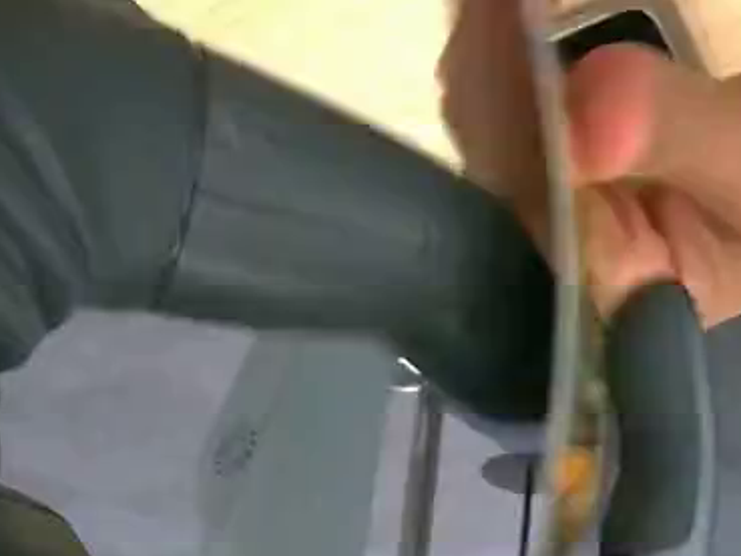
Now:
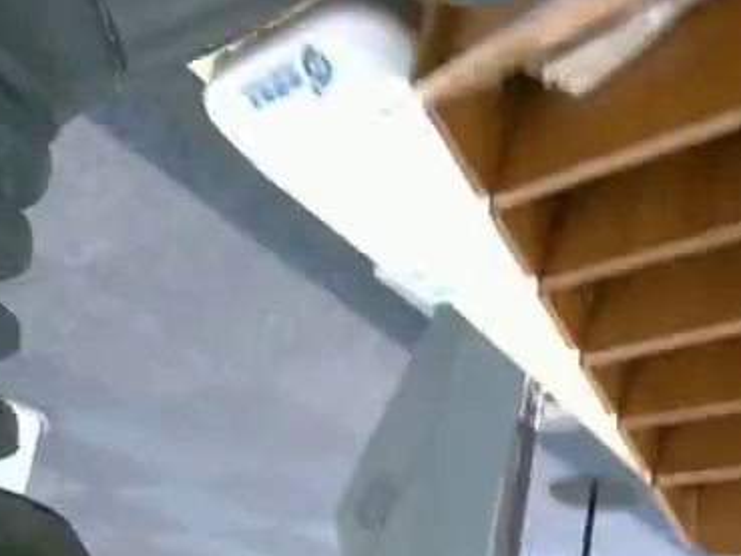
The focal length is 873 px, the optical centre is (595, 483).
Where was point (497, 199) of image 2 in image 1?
out of view
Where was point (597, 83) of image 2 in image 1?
out of view
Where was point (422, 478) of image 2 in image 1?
[282, 416]
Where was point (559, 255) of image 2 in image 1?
out of view
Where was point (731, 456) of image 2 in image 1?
out of view
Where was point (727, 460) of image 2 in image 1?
out of view
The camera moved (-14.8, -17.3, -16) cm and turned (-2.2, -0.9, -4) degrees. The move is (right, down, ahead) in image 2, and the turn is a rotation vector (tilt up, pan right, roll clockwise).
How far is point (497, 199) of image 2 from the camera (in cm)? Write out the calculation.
In image 1: out of view, so can't triangulate
Estimated depth ≈ 22.0 cm
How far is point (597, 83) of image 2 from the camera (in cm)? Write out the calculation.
In image 1: out of view, so can't triangulate
Estimated depth ≈ 21.4 cm
